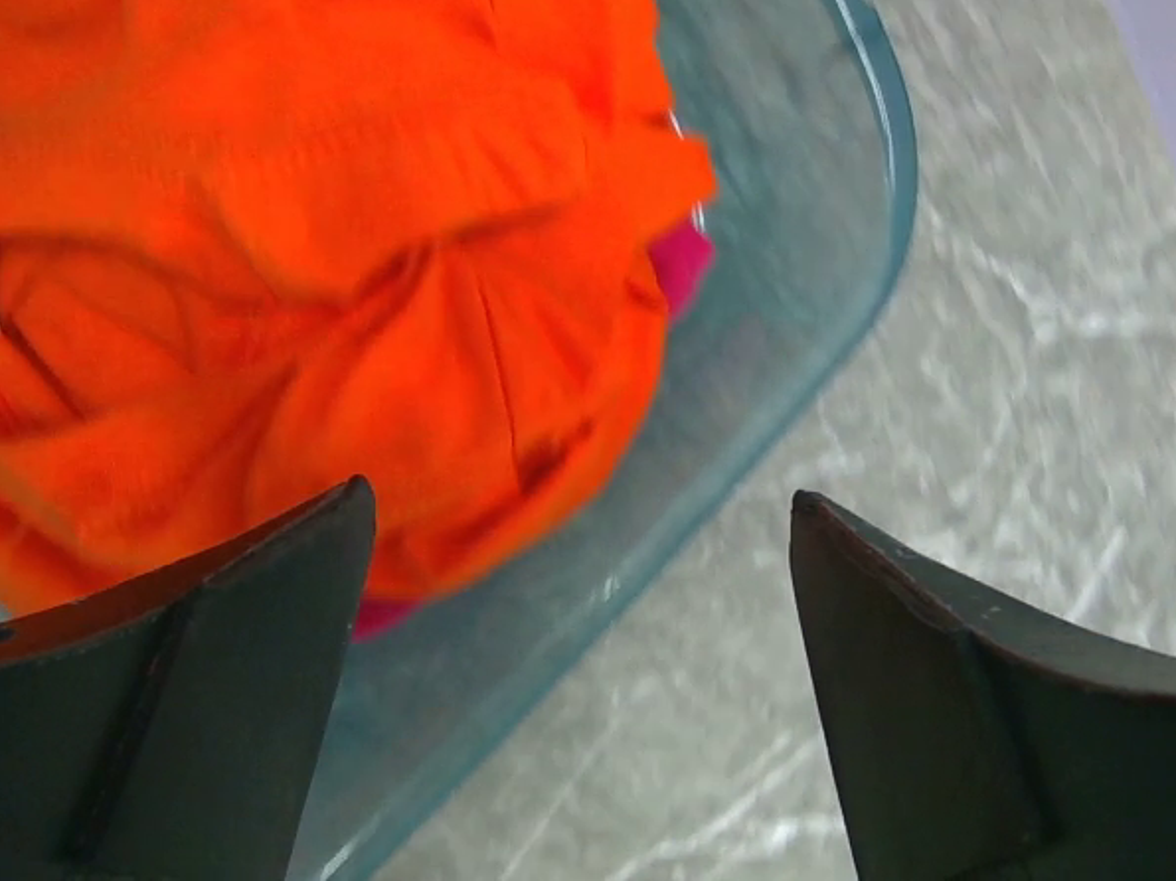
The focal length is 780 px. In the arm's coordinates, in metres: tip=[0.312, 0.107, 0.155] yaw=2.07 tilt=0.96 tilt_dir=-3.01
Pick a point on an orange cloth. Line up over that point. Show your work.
Orange cloth: pixel (329, 194)
Spot straight below the gripper: (489, 478)
Gap right in the image ≈ -0.041 m
Gap up in the image ≈ 0.065 m
Image right, in the arm's axes = (cos(yaw), sin(yaw)) = (cos(2.07), sin(2.07)) = (-0.479, 0.878)
Image up, in the arm's axes = (-sin(yaw), cos(yaw)) = (-0.878, -0.479)
Move = gap right × image right + gap up × image up = -0.041 × (-0.479, 0.878) + 0.065 × (-0.878, -0.479) = (-0.037, -0.067) m
New position = tip + move = (0.312, 0.107) + (-0.037, -0.067) = (0.275, 0.040) m
Distance to move = √((-0.037)² + (-0.067)²) = 0.077 m
Lined up already (within 0.02 m)? 0.077 ≥ 0.02, so no
